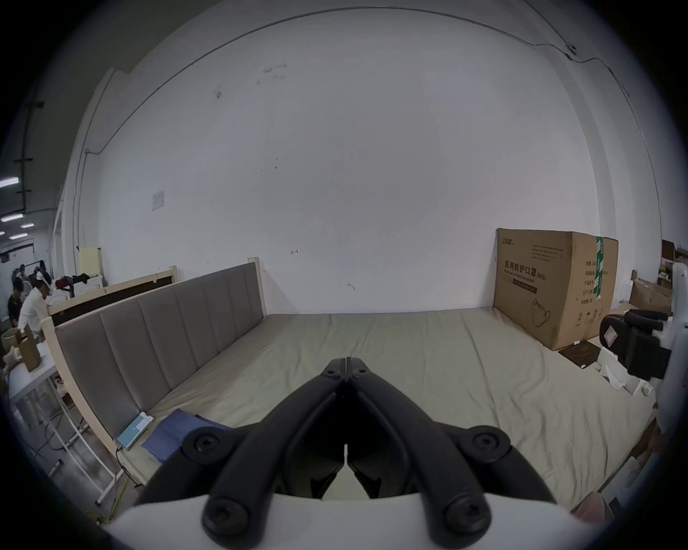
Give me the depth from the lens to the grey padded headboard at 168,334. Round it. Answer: It's 52 centimeters away.
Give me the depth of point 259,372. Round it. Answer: It's 65 centimeters away.
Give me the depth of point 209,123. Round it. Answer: It's 106 centimeters away.
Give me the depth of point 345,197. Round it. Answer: It's 109 centimeters away.
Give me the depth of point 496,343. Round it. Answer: It's 68 centimeters away.
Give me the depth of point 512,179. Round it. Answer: It's 90 centimeters away.
